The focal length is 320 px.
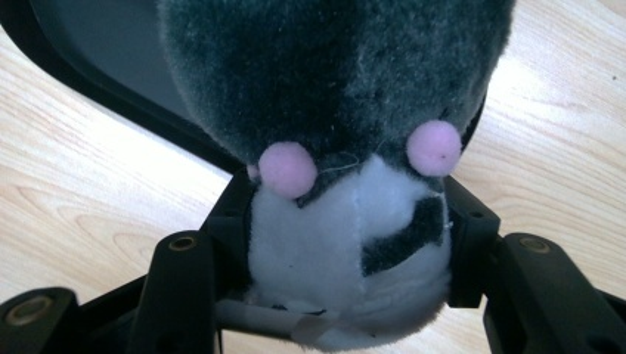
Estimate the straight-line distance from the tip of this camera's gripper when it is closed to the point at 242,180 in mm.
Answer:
35

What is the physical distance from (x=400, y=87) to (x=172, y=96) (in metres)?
0.186

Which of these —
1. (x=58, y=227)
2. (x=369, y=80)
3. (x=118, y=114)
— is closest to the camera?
(x=369, y=80)

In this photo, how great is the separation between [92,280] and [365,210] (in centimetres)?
25.4

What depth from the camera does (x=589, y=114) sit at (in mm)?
202

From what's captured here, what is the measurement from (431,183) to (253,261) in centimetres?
4.6

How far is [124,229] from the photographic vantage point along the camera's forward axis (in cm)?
22.9

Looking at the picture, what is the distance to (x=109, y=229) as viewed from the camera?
0.230 m

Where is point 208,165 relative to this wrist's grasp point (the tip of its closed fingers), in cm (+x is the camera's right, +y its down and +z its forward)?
(-7.9, -1.4, 10.6)

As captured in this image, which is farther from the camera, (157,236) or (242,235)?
(157,236)

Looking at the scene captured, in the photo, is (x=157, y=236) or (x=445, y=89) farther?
(x=157, y=236)

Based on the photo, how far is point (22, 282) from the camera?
9.49 inches

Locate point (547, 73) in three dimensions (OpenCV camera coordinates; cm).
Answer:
(14.6, -6.5, 19.9)

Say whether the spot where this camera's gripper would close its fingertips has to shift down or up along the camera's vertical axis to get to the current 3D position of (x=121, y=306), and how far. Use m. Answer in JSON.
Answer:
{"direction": "down", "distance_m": 0.021}

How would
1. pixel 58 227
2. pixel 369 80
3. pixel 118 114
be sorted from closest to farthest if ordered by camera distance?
pixel 369 80
pixel 118 114
pixel 58 227

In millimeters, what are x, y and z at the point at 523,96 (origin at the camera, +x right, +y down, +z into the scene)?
(133, -51, 202)

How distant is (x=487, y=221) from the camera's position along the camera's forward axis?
0.246 ft

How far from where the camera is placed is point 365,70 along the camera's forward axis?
0.062 m

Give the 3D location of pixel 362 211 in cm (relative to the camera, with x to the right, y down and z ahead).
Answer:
(1.1, 0.8, 6.9)

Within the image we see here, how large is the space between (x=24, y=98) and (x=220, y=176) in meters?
0.144

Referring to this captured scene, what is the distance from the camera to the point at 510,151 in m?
0.208

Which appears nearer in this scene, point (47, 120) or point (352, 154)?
point (352, 154)

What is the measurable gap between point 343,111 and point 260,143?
0.063 feet

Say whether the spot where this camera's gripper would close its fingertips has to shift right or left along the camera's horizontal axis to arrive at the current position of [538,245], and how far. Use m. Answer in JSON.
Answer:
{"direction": "right", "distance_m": 0.042}

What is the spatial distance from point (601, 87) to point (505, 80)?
2.32 inches

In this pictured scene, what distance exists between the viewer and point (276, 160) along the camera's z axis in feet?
0.220

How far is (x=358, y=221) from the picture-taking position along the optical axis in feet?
0.228
